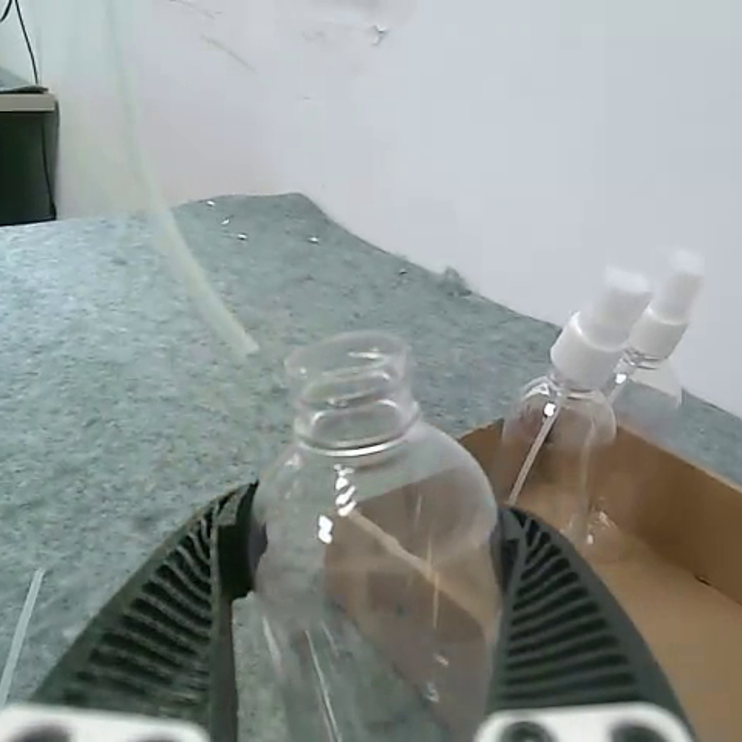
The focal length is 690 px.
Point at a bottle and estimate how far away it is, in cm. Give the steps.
Pixel: (377, 580)
Opposite edges: (258, 537), (492, 537)
Span in the image = 492 - 258 = 234 px
Real span ≈ 3.9 cm
Distance from the camera = focal length × real span / span in the image = 690 × 3.9 / 234 = 11.5 cm
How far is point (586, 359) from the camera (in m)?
0.24
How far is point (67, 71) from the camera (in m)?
1.11
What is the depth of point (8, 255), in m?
0.55
